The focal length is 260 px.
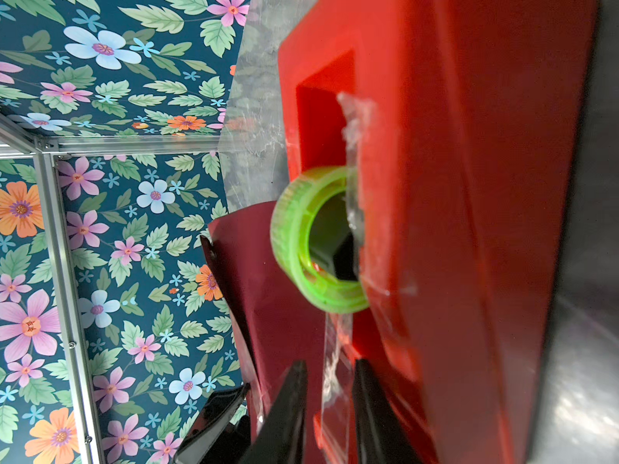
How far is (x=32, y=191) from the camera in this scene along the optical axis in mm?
658

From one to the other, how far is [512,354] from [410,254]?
2.22 inches

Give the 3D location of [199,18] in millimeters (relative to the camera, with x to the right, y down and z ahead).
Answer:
(-152, -280, 366)

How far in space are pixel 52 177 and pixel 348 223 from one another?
856 millimetres

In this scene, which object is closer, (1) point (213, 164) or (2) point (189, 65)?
(2) point (189, 65)

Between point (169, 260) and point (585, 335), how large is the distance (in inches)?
32.97

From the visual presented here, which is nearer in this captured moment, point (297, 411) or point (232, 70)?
point (297, 411)

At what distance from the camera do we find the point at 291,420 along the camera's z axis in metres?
0.068

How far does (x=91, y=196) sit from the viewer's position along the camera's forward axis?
2.300 feet

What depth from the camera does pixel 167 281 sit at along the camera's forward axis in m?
0.759

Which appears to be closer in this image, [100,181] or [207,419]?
[207,419]

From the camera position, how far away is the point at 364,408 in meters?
0.070

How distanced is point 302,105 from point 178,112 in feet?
2.125

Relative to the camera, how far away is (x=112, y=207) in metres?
0.717

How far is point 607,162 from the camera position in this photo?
0.205ft

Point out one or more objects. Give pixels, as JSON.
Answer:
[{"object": "tape strip", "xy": [336, 329]}]

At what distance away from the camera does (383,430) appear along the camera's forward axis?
0.199 feet

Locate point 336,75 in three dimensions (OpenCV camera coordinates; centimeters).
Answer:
(0.7, -3.7, 6.4)
